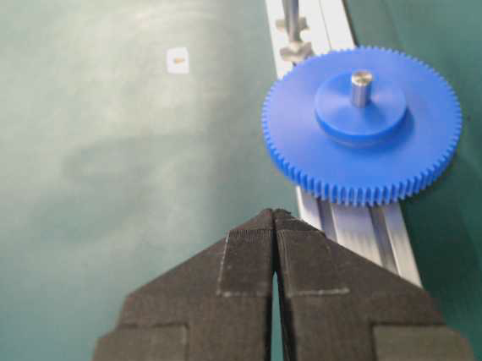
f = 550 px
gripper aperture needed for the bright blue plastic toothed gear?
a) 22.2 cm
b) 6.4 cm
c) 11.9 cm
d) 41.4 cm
c
